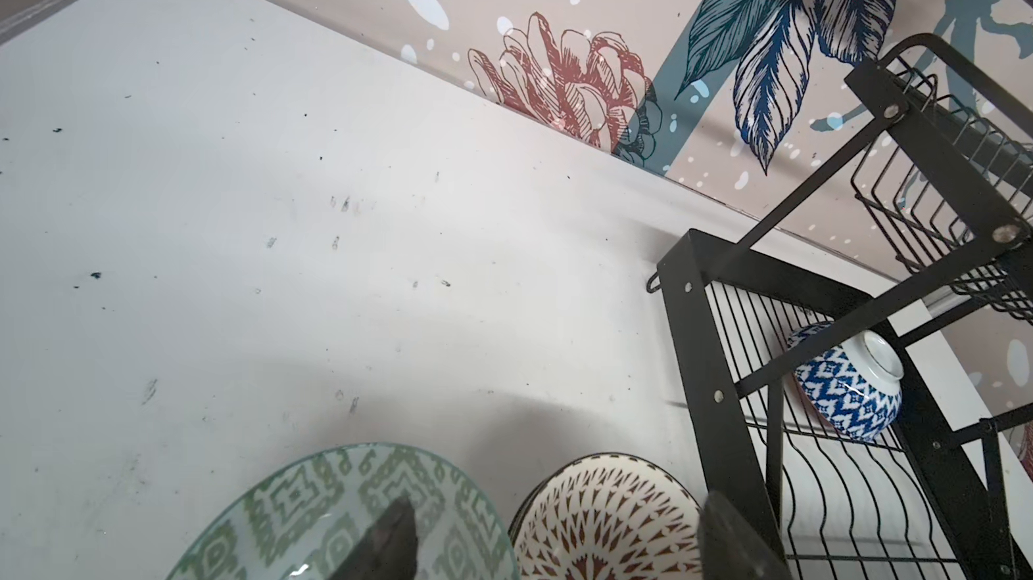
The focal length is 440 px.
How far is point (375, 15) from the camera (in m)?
0.496
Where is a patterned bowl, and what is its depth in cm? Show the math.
Pixel: (849, 380)
Opposite edges: (820, 412), (902, 366)
Size in the image = sqrt((902 - 820)^2 + (412 - 366)^2) = 94 px
Actual size: about 8.8 cm
Distance = focal length * actual size / size in the image = 440 * 8.8 / 94 = 41.2 cm
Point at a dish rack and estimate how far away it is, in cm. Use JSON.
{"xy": [893, 539], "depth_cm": 37.2}
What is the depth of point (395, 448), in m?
0.179
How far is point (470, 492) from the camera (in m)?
0.175
